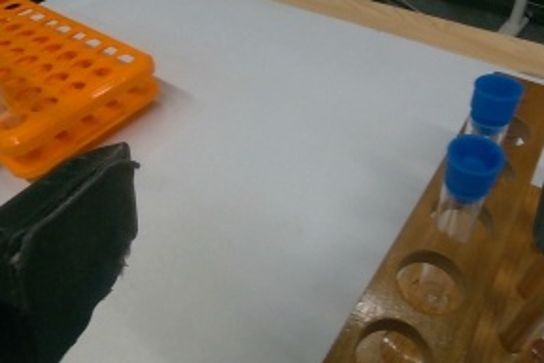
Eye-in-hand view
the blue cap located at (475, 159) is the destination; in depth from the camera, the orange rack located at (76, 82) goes closer
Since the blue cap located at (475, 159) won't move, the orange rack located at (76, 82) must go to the right in the image to meet it.
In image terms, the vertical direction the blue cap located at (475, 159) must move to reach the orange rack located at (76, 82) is up.
